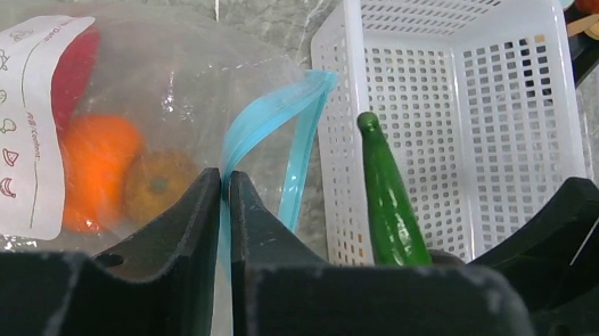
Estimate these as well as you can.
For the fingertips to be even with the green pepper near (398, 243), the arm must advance 0.6 inches.
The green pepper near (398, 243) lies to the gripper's right.
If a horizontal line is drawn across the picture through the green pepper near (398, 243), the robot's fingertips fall above it.
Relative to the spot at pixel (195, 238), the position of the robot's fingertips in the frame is higher.
